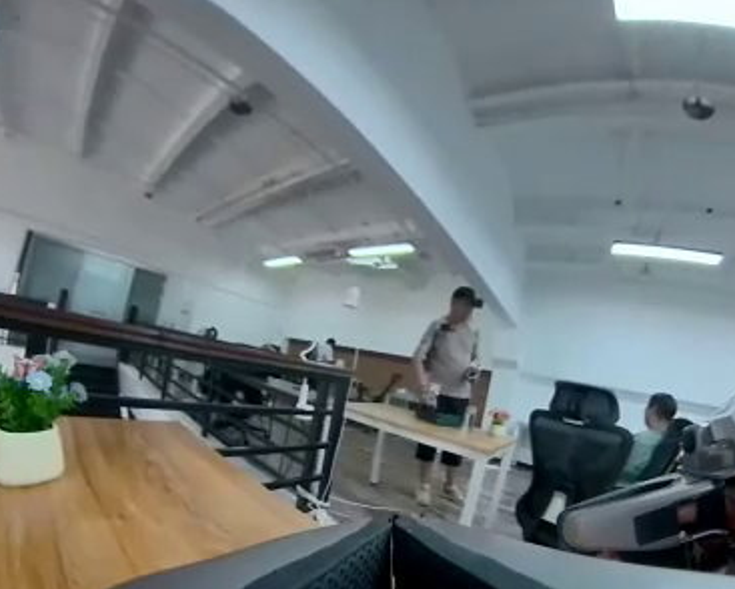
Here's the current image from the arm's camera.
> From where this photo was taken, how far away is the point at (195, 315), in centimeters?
619.9 cm
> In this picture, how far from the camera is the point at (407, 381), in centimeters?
486.7 cm
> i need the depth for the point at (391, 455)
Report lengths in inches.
130.1 in
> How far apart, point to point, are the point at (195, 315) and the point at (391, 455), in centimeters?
520.4 cm
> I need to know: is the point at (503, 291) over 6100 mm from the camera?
nope
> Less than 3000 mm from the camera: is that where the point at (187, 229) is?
nope
